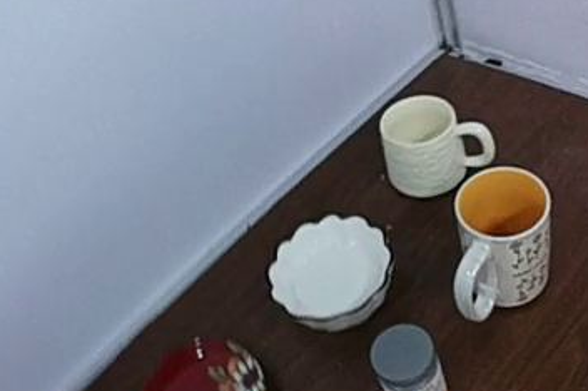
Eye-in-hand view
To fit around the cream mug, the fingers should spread 13.0 cm.
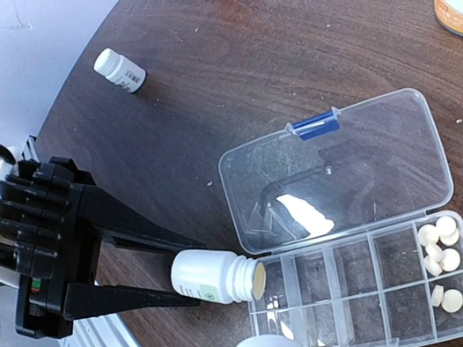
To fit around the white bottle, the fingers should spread 2.8 cm.
